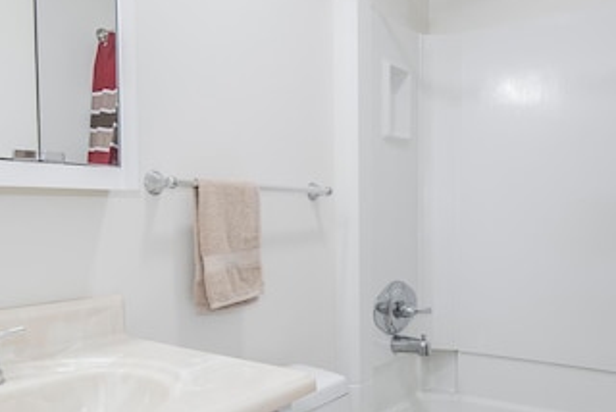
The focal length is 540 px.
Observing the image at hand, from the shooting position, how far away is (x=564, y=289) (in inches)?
78.5

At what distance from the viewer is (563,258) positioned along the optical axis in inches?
78.9

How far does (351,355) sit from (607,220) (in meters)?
1.05

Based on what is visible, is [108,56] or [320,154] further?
[320,154]

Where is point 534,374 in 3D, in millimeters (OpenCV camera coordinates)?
(875, 653, 2029)

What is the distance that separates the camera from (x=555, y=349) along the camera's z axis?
199 cm

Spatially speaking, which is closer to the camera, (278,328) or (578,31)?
(278,328)

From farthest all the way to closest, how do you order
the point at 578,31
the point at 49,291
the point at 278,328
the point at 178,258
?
1. the point at 578,31
2. the point at 278,328
3. the point at 178,258
4. the point at 49,291

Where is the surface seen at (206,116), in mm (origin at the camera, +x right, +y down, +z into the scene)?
(-253, -222, 1400)

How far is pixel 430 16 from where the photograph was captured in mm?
2439

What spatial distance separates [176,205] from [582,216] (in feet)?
4.86

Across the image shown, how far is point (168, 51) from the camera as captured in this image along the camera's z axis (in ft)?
4.33

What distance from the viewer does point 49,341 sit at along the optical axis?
40.0 inches

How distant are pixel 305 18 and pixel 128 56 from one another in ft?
2.38

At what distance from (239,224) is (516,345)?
131 cm

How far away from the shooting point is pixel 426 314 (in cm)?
223

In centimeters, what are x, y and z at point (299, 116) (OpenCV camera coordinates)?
(-2, -27, 171)

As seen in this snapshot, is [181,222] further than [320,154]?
No

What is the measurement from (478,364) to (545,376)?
26cm

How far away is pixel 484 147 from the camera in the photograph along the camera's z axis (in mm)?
2197

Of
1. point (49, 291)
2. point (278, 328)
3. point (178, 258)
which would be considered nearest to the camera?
point (49, 291)

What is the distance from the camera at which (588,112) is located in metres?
1.98

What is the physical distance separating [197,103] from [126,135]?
0.84ft
